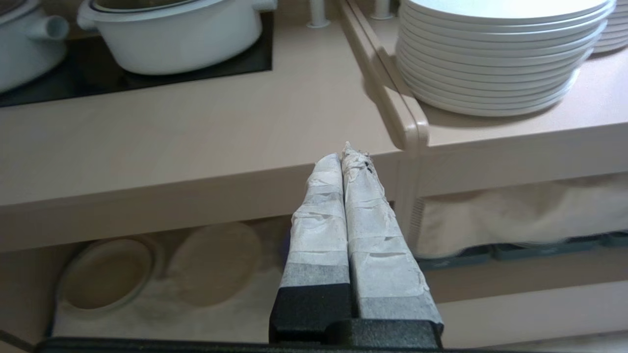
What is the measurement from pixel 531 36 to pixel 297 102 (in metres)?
0.298

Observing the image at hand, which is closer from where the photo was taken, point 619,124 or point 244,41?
point 619,124

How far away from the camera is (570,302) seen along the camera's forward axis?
747 mm

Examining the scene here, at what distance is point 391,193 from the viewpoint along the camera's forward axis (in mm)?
429

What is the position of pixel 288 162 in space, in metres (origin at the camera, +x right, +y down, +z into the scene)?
(-0.032, -0.019, 0.382)

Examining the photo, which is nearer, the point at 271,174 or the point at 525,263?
the point at 271,174

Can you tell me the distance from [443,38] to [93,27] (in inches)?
25.69

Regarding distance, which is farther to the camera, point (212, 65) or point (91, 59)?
point (91, 59)

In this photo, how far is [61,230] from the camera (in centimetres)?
42.5

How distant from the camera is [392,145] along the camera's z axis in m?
0.383

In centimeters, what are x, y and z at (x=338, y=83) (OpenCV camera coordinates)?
(3.7, -15.2, 50.6)

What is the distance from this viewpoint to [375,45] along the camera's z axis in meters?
0.531

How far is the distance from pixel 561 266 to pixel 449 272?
0.270 meters

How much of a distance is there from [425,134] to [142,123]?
0.415 metres

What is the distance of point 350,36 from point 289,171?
382mm

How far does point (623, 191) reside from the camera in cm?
62.8

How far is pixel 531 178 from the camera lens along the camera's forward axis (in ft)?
1.428

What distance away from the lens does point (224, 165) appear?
1.283 ft

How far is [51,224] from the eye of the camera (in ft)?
1.361

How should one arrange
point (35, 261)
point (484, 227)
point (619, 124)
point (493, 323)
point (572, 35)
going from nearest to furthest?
point (572, 35)
point (619, 124)
point (484, 227)
point (35, 261)
point (493, 323)

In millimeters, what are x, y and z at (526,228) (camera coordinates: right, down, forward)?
(445, 107, 653)

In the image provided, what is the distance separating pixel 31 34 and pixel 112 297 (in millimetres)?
573

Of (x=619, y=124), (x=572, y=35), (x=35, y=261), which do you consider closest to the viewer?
(x=572, y=35)
